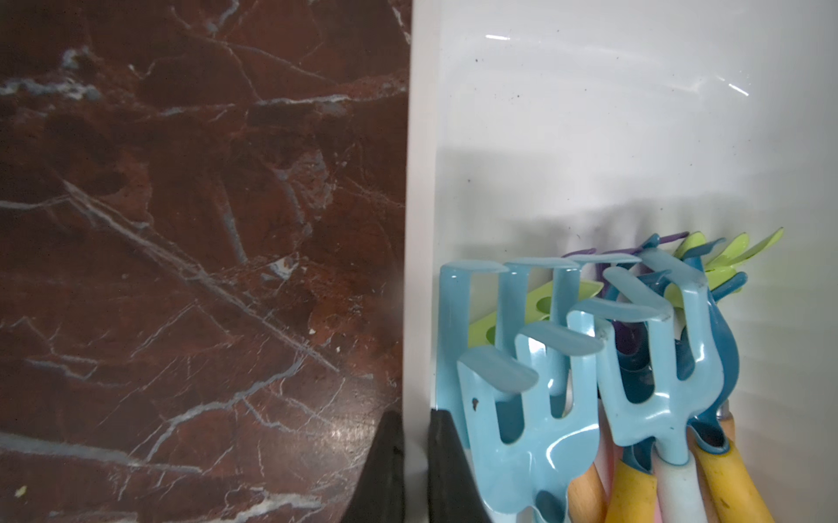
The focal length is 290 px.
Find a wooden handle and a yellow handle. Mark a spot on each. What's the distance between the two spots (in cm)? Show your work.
Wooden handle: pixel (586, 493), depth: about 15.6 cm
Yellow handle: pixel (633, 493), depth: about 14.8 cm
Offset in the image plane: about 2.0 cm
Depth offset = 15.6 - 14.8 = 0.8 cm
Total distance = sqrt(offset in the image plane^2 + depth offset^2) = sqrt(2.0^2 + 0.8^2) = 2.2 cm
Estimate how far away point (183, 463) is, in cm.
13.8
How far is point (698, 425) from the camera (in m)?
0.157
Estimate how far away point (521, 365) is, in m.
0.120
